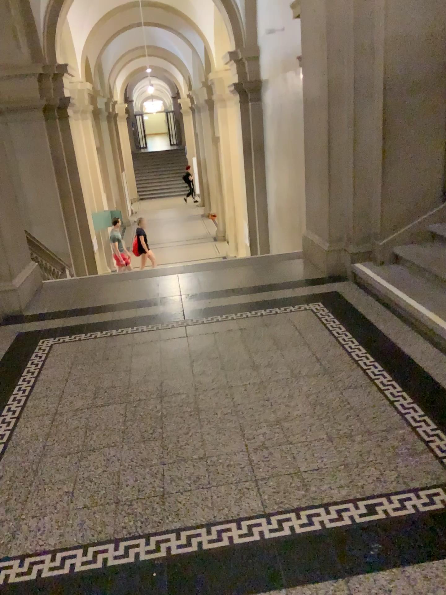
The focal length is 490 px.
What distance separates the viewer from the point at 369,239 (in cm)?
445

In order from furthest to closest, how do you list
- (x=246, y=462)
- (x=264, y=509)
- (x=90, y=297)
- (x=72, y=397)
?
1. (x=90, y=297)
2. (x=72, y=397)
3. (x=246, y=462)
4. (x=264, y=509)

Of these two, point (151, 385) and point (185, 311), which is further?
point (185, 311)

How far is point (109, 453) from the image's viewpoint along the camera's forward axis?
7.93 ft

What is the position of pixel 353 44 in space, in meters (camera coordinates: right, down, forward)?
(1.06, -1.99, 3.98)

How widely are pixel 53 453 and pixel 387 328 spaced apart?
2.31m

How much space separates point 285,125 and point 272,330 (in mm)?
2402

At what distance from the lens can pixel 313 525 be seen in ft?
6.17

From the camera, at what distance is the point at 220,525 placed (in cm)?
193

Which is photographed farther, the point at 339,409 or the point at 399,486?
the point at 339,409

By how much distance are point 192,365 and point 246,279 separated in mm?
1556

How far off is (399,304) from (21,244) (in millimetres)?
3464

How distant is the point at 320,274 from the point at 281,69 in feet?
6.88

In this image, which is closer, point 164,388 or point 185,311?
point 164,388

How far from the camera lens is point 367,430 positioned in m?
2.41

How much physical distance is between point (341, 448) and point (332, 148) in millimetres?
2933

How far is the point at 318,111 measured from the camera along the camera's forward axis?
452cm

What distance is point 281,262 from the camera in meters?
4.76

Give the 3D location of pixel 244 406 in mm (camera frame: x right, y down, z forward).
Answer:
(120, 634, 2709)

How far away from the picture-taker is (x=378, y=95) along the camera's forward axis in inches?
156

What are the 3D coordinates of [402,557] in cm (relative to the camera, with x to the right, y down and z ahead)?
(62, 93, 171)

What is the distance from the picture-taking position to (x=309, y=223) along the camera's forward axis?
15.7ft

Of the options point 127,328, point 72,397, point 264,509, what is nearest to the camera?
point 264,509
